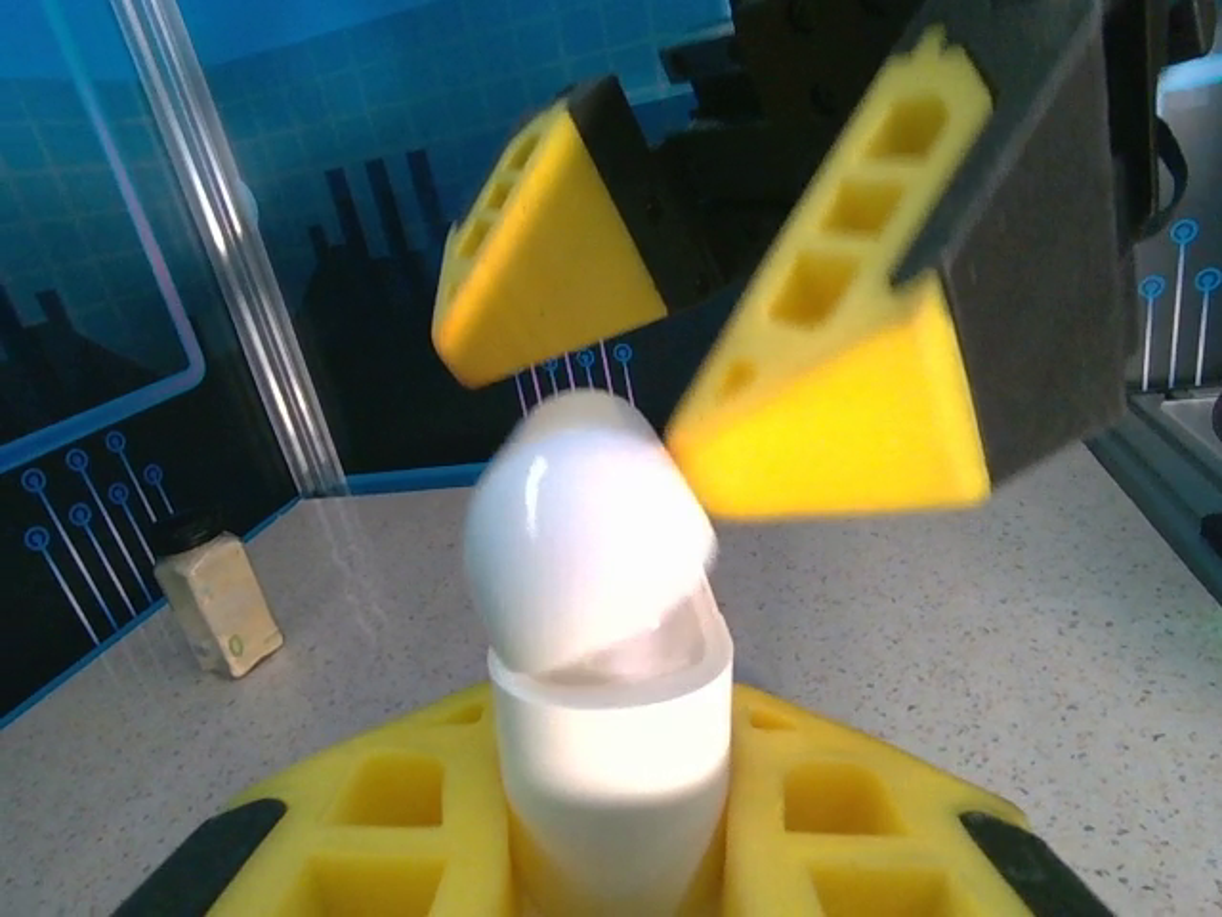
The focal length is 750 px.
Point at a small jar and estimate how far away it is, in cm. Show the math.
Position in the image: (205, 574)
Edge pixels: (176, 514), (252, 666)
Size in pixels = sqrt((252 - 176)**2 + (666 - 514)**2) = 170 px
Actual size ~ 10.8 cm
Distance from the camera = focal length * actual size / size in pixels = 750 * 10.8 / 170 = 47.6 cm
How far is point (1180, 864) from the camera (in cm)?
25.1
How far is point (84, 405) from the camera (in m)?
0.588
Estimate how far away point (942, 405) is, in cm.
8.5
